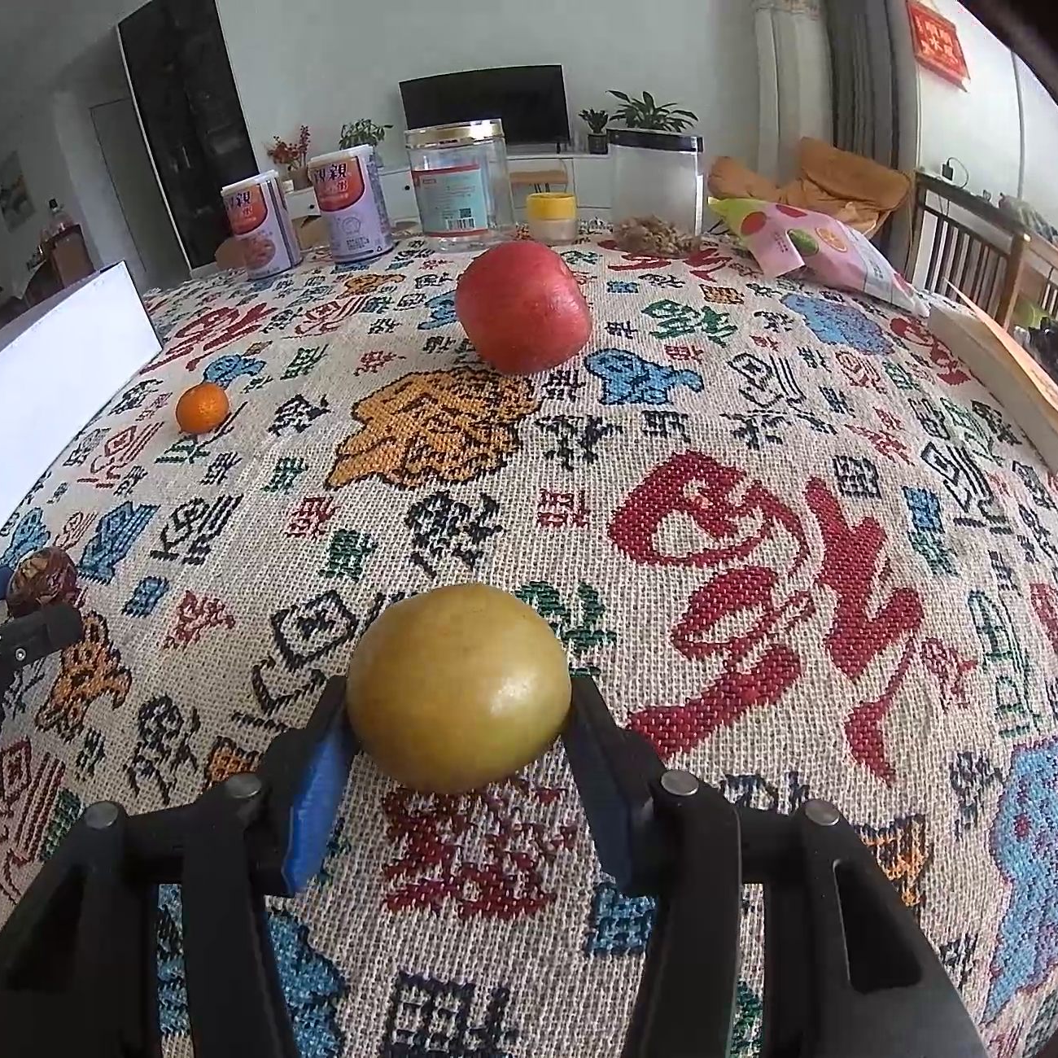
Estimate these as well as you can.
I'd like to know the width of the yellow fruit @ (456, 681). I need it in cm. Return JSON.
Answer: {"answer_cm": 4.7}
Please tell me the depth of the small orange @ (203, 405) as seen from the camera. I need it in cm. Return JSON.
Answer: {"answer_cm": 23.9}
Say which is nearer to the lens: the patterned cloth @ (809, 563) or the yellow fruit @ (456, 681). Return JSON.
Answer: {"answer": "yellow fruit"}
